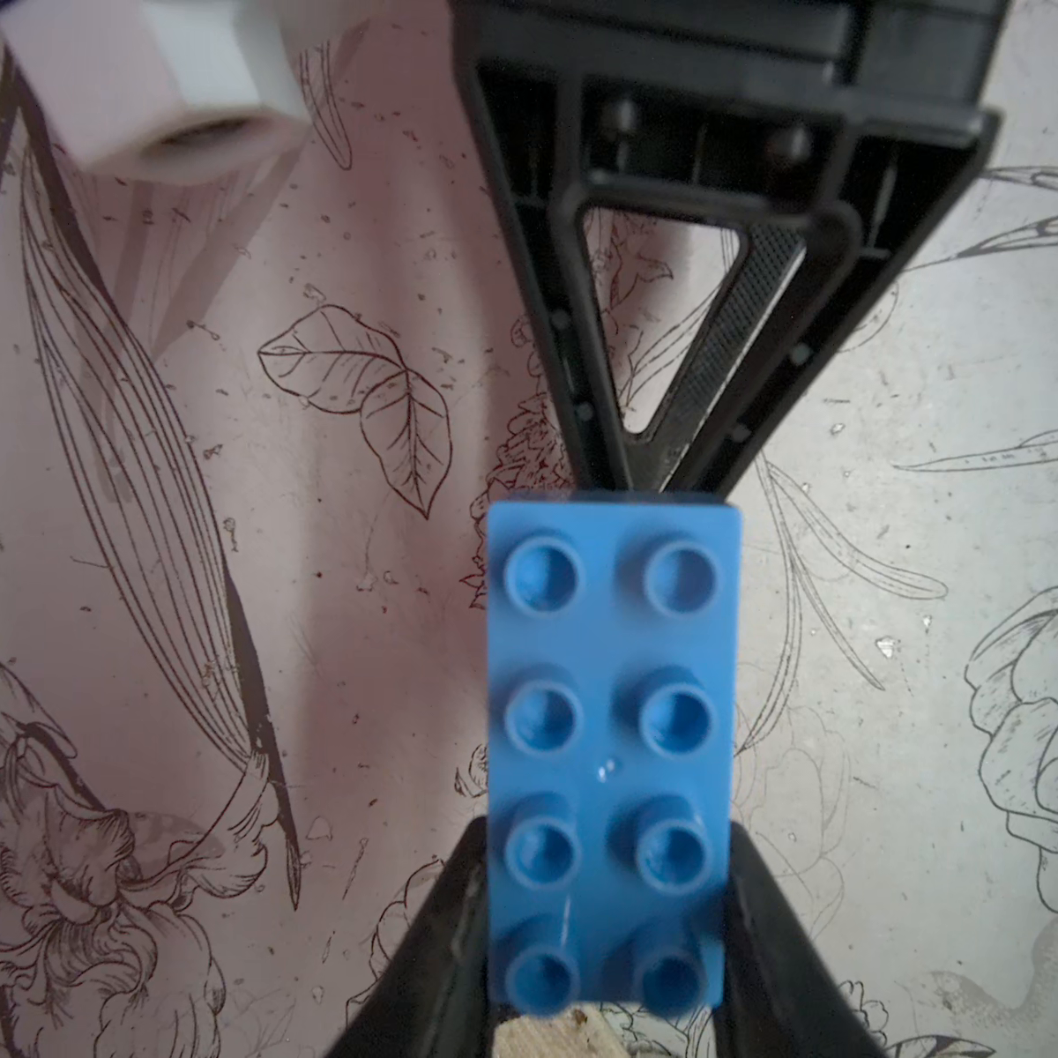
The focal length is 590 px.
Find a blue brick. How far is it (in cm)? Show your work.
Position in the image: (610, 578)
Edges: (614, 502), (614, 1001)
Apparent span = 1001 − 502 = 499 px
Real span ≈ 6.3 cm
Depth = focal length × real span / apparent span = 590 × 6.3 / 499 = 7.4 cm
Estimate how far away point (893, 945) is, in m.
0.191
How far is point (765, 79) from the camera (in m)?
0.072
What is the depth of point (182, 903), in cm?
18.4
